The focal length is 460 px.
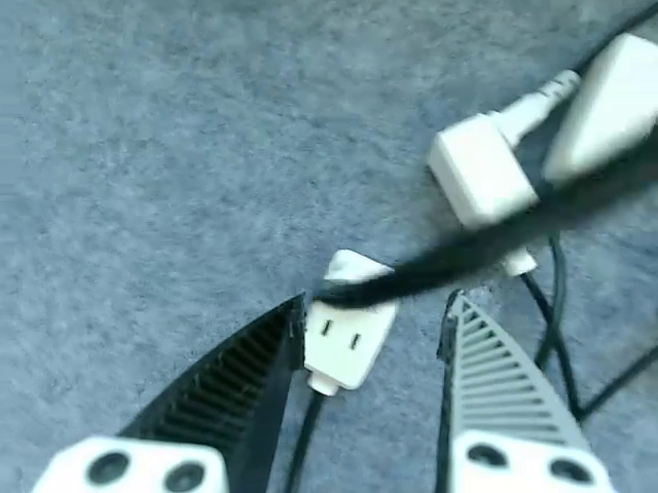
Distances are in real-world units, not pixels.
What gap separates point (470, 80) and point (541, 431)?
0.475 ft

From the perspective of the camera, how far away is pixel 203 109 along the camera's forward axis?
0.690 feet

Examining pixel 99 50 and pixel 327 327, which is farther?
pixel 99 50

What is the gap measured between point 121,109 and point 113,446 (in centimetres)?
18.5

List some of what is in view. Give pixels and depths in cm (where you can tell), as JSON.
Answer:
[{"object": "white outlet socket", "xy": [350, 344], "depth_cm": 17.1}, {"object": "blurred black cable", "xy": [463, 253]}]

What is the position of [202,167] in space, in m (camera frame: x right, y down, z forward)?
(-0.057, -0.036, 0.209)

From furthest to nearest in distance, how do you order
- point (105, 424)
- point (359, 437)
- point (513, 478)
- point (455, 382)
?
point (105, 424), point (359, 437), point (455, 382), point (513, 478)

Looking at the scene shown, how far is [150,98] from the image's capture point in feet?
0.710

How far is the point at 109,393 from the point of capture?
0.694 ft

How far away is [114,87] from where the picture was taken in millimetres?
221

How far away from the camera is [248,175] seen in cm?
20.3

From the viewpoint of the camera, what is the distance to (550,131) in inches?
7.01

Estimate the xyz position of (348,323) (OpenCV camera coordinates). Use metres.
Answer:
(0.007, 0.028, 0.171)

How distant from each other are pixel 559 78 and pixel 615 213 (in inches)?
2.08

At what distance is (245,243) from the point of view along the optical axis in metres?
0.202

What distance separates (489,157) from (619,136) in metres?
0.039

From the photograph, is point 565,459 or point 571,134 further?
point 571,134

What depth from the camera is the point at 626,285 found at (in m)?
0.168
